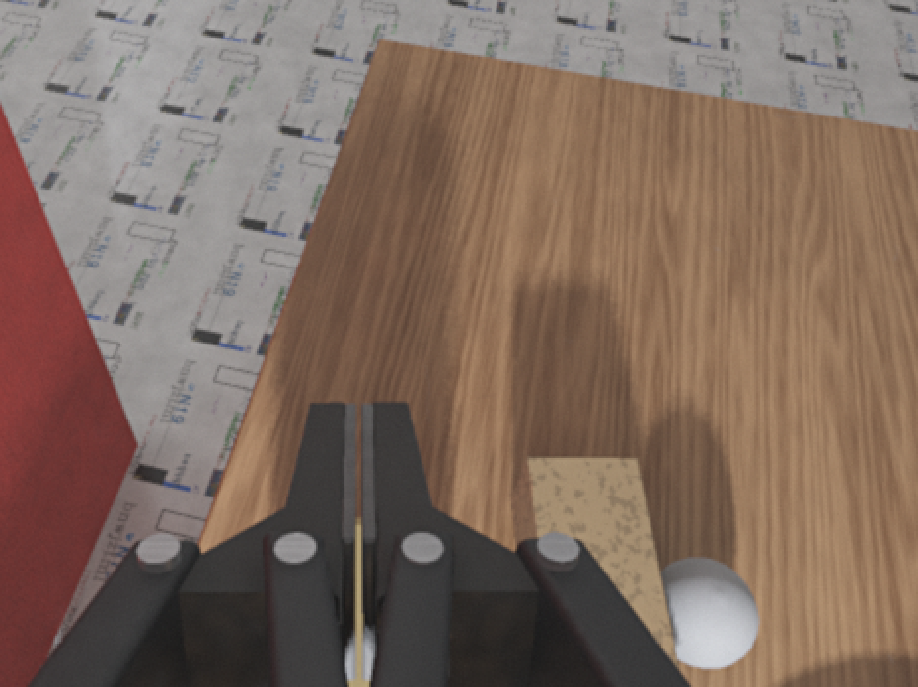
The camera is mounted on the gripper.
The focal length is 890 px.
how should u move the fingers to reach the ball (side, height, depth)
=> 13.6 cm to the right, 18.5 cm down, 14.6 cm forward
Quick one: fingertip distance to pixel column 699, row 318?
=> Approx. 39.1 cm
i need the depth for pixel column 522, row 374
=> Approx. 45.8 cm
